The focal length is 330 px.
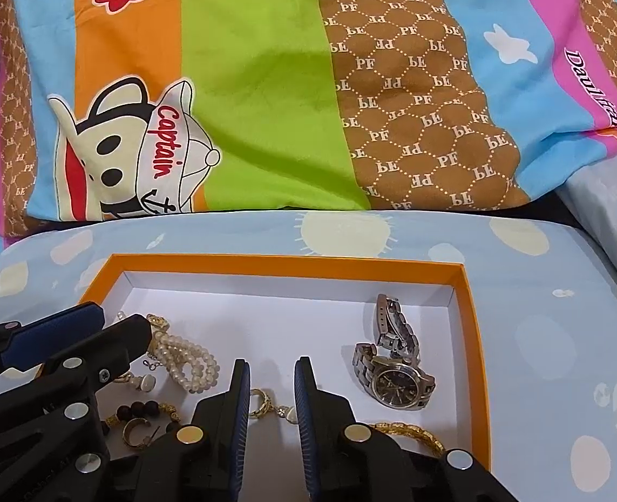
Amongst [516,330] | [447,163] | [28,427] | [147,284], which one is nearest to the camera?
[28,427]

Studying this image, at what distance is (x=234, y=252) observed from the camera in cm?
22.2

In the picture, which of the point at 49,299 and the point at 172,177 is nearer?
the point at 49,299

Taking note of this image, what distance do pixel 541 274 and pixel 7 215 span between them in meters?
0.621

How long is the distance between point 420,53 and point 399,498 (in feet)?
1.108

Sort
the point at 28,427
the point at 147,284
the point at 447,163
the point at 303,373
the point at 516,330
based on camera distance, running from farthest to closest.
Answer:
1. the point at 447,163
2. the point at 147,284
3. the point at 516,330
4. the point at 303,373
5. the point at 28,427

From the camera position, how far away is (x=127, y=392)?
0.479 feet

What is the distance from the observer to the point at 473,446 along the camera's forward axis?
100mm

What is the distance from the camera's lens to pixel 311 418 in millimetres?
80

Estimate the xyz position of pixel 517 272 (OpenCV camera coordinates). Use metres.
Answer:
(0.138, 0.010, 0.189)

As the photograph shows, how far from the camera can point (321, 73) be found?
0.282m

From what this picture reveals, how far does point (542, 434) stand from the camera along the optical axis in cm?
11.0

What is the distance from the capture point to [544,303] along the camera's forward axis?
0.168m

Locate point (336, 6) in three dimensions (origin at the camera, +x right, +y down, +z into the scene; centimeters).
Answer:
(3.6, -25.1, 27.5)

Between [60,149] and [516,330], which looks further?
[60,149]

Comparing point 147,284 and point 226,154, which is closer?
point 147,284

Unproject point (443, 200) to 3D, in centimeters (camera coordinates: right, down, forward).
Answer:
(10.9, -4.2, 25.1)

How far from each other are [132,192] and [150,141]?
0.184 ft

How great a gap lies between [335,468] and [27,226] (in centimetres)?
49.1

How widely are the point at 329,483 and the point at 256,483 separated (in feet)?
0.237

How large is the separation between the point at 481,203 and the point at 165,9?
36.8cm

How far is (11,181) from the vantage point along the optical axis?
13.07 inches

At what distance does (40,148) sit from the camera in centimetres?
31.9
